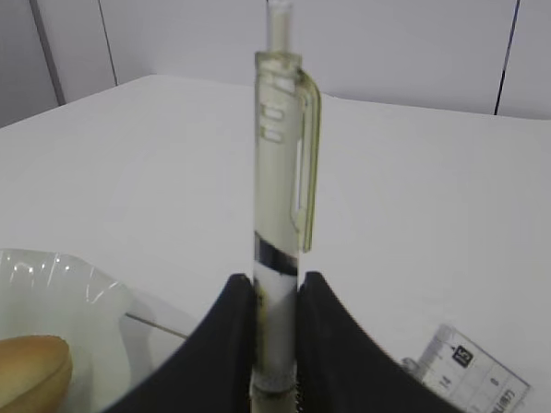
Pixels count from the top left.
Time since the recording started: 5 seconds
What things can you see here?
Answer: A pen, gripper fingers, a white bowl with a tan item, and a white label with a printed code
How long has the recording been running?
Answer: It has been running for 5 seconds.
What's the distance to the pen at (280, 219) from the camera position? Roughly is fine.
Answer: Roughly 11 cm
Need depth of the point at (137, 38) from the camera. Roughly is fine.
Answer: Roughly 98 cm
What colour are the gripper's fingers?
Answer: Black
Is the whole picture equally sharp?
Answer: No, the dark gripper fingers at the bottom look blurry.
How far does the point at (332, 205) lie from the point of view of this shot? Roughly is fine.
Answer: Roughly 49 cm
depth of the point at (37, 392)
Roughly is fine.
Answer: Roughly 24 cm
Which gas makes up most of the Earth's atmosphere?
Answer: Nitrogen
